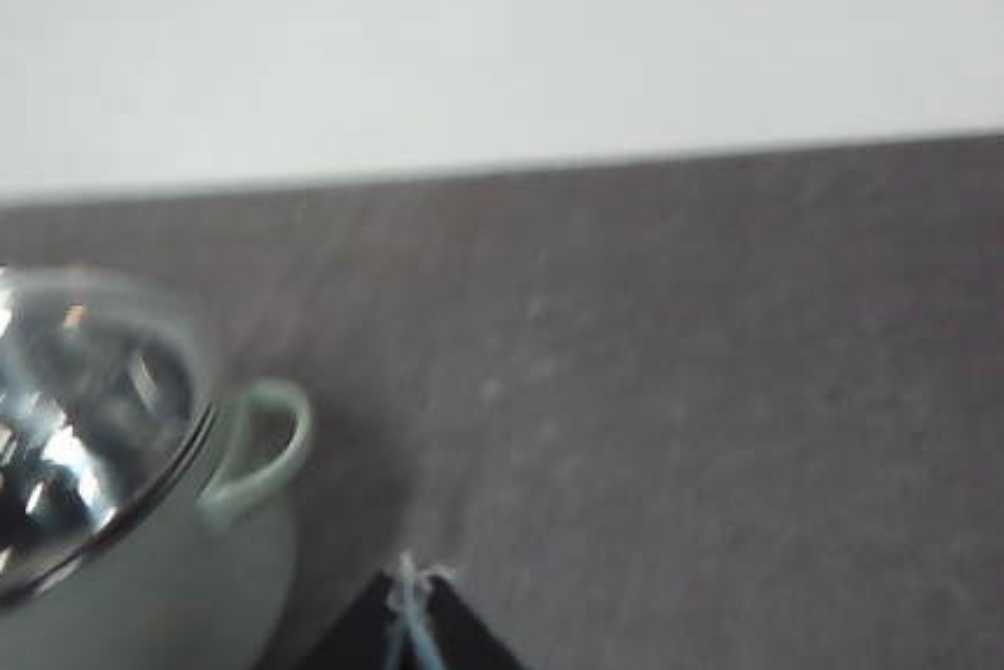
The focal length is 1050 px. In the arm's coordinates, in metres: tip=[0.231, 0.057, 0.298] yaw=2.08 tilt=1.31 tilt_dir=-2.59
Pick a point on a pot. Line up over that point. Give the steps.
Pot: at (5, 514)
Where the gripper would land: below the image
Error right in the image: about -0.244 m
Error up in the image: about 0.298 m
Image right, in the arm's axes = (cos(yaw), sin(yaw)) = (cos(2.08), sin(2.08)) = (-0.487, 0.873)
Image up, in the arm's axes = (-sin(yaw), cos(yaw)) = (-0.873, -0.487)
Move = error right * image right + error up * image up = -0.244 * (-0.487, 0.873) + 0.298 * (-0.873, -0.487) = (-0.141, -0.358) m
Target = tip + move = (0.231, 0.057) + (-0.141, -0.358) = (0.090, -0.301) m
Distance to move = sqrt((-0.141)^2 + (-0.358)^2) = 0.385 m
Lined up before the move (within 0.02 m)? 0.385 >= 0.02, so no
